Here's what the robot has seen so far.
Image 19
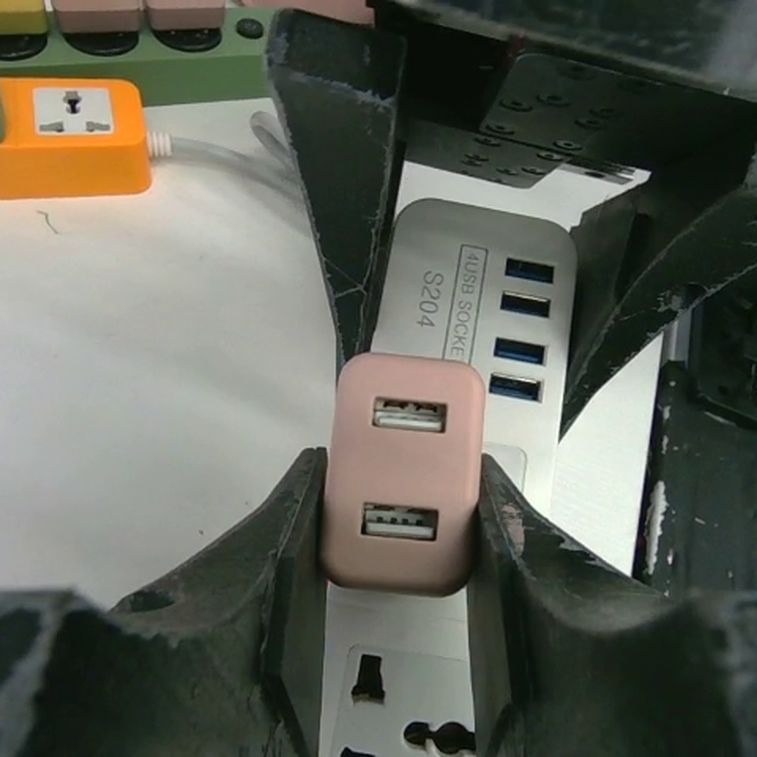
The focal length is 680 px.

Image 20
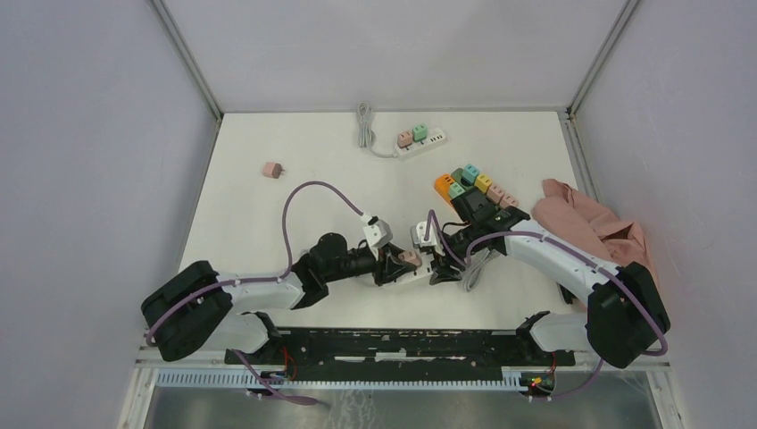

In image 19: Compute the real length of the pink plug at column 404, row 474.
3.9 cm
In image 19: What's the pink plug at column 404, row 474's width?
2.5 cm
